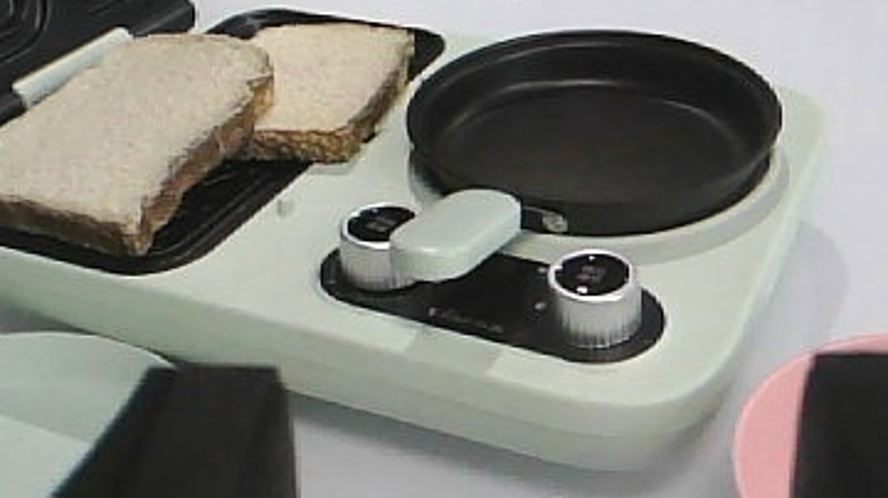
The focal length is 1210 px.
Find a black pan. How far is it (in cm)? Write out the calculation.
Location: (612, 131)
Endpoints: (410, 133), (778, 133)
Span in the image = 778 - 410 = 368 px
Actual span ≈ 15.7 cm
Depth = focal length · actual span / span in the image = 1210 · 15.7 / 368 = 51.6 cm
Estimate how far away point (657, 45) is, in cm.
59.6
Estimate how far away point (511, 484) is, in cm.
44.2
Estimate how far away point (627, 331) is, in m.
0.418
